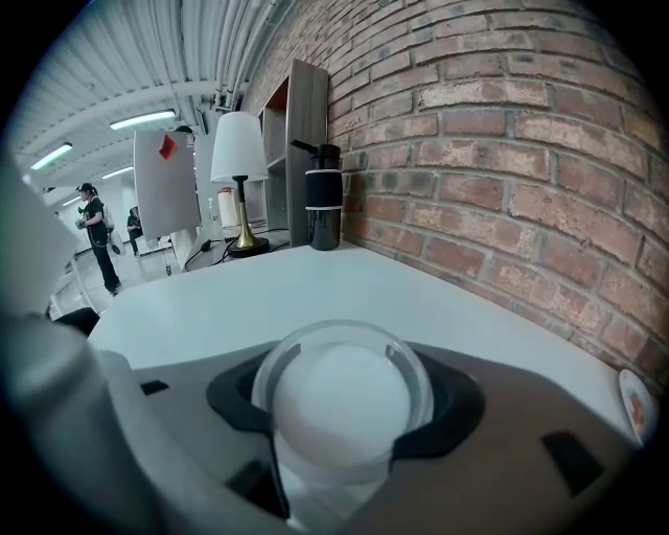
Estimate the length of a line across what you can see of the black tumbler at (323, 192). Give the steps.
Physical size ≈ 8.5 cm
Edges: (306, 196), (342, 189)
Size in pixels = √((342 - 306)² + (196 - 189)²) = 37 px
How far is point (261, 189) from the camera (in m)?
1.058
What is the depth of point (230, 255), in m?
0.393
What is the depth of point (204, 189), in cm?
106.6
